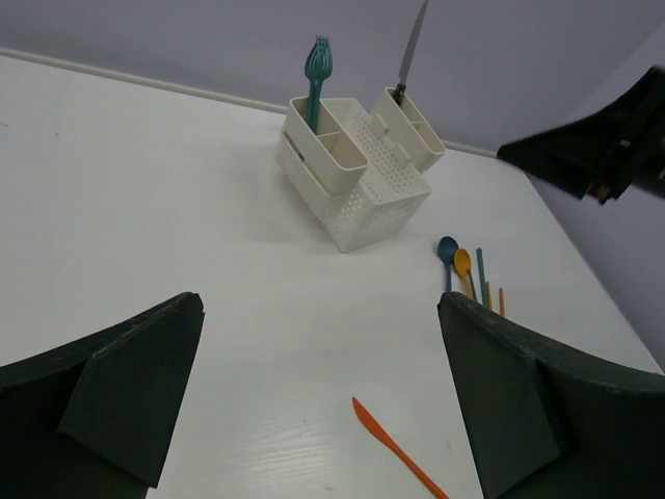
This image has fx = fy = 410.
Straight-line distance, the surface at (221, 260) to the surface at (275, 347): 122 mm.
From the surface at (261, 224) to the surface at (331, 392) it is 231 mm.
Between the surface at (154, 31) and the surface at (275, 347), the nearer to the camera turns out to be the surface at (275, 347).
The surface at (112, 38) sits 577 mm from the camera.
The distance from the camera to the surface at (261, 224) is 531 mm.
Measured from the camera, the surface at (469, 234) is 710 mm away.
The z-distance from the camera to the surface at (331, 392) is 432 mm.
